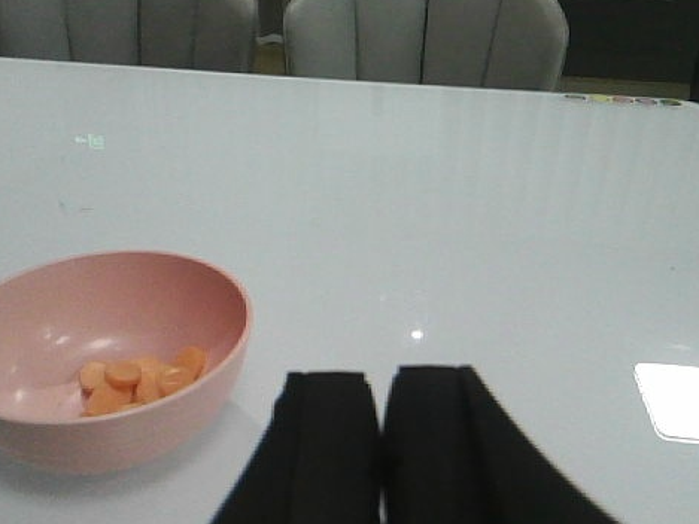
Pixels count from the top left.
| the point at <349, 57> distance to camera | 125.0 cm. |
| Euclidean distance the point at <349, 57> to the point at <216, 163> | 66.4 cm. |
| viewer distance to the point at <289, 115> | 76.9 cm. |
